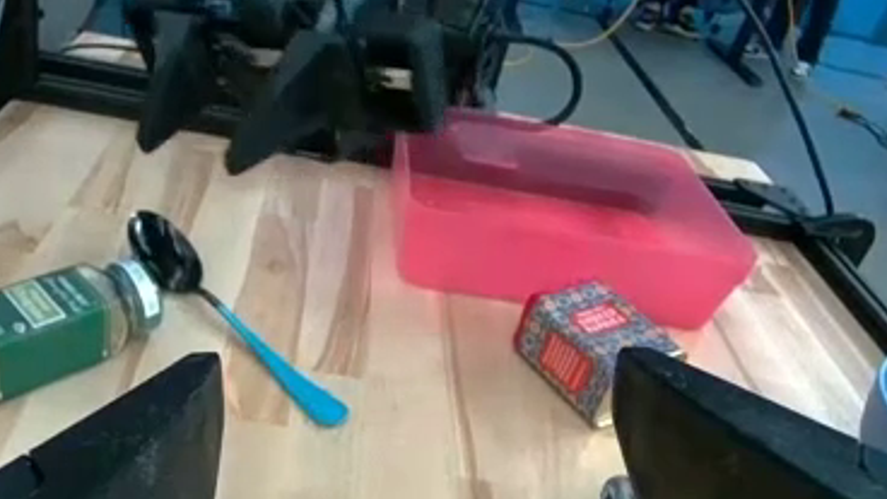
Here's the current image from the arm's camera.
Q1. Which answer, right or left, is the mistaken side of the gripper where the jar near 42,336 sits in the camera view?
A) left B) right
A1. B) right

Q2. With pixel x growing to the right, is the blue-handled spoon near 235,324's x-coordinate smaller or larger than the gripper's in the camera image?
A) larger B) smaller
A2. B) smaller

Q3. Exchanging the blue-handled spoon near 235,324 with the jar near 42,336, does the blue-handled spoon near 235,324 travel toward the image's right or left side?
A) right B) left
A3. B) left

